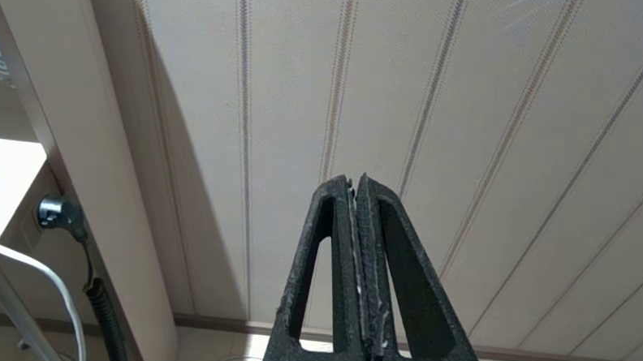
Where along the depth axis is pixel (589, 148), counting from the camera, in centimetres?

It's roughly 72.2 cm from the lens.

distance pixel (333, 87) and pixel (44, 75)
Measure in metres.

Approximately 0.355 m.

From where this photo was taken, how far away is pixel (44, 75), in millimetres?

Approximately 523 mm.

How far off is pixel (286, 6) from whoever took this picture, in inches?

25.4 in or so.

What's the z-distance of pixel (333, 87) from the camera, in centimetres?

Its depth is about 72.3 cm.

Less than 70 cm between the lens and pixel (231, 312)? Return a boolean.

false

